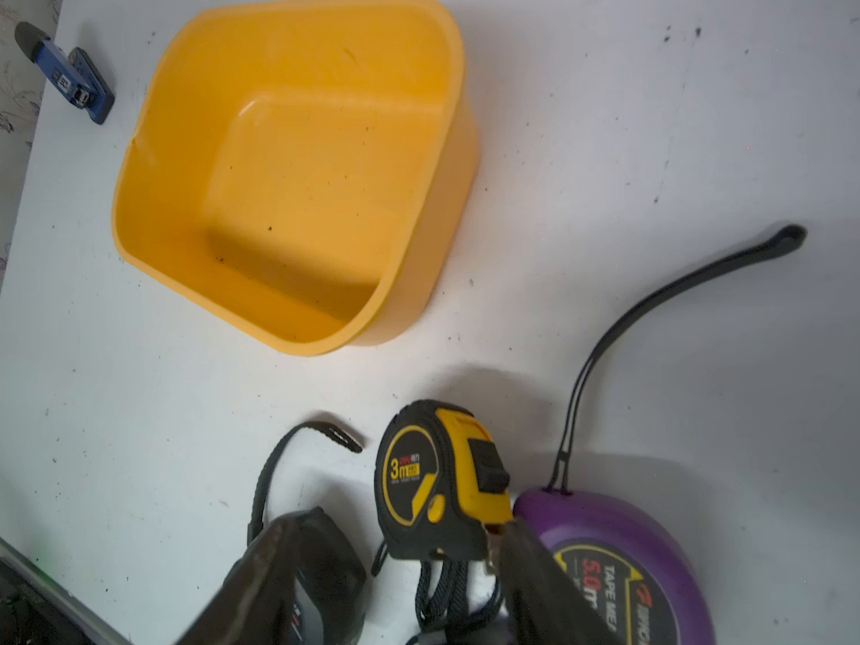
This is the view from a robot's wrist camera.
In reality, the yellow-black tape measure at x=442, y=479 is 56 millimeters wide.
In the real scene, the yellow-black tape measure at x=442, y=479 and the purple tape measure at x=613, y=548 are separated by 62 millimeters, point to point.
